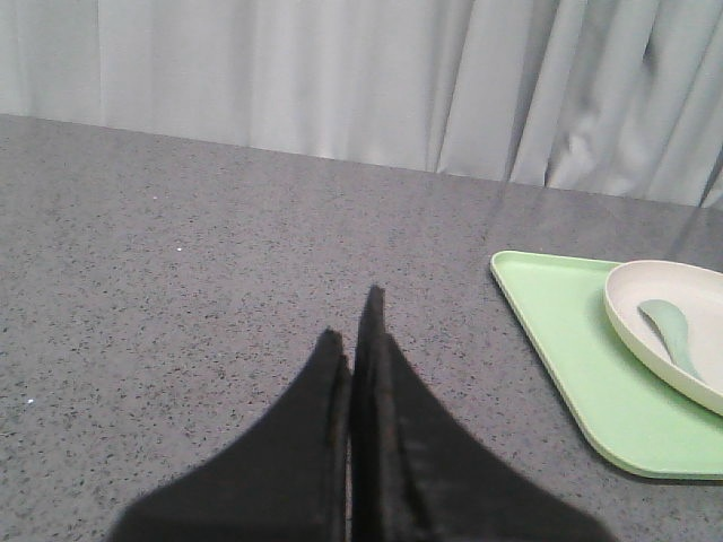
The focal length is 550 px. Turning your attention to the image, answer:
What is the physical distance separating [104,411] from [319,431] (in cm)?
29.7

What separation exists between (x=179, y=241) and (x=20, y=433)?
0.751 ft

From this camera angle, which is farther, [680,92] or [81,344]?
[680,92]

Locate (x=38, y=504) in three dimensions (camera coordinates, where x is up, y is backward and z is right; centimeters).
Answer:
(-12.5, -27.0, -15.7)

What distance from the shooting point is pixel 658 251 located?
686 mm

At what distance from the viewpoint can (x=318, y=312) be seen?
0.45 metres

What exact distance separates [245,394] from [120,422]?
7.4 centimetres

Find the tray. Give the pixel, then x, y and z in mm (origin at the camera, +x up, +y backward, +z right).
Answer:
(566, 350), at (-86, -456, 167)

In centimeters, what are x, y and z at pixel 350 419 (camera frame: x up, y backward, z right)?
(-3.3, -10.7, -0.2)

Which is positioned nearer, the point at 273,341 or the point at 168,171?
the point at 273,341

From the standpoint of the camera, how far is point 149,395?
341mm

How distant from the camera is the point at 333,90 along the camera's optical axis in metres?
0.72

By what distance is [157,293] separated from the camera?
0.43 m

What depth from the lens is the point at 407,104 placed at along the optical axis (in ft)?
2.43

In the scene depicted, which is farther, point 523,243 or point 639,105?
point 639,105

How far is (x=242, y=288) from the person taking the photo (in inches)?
17.99

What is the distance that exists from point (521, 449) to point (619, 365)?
0.15m

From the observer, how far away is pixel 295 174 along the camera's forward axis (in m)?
0.69
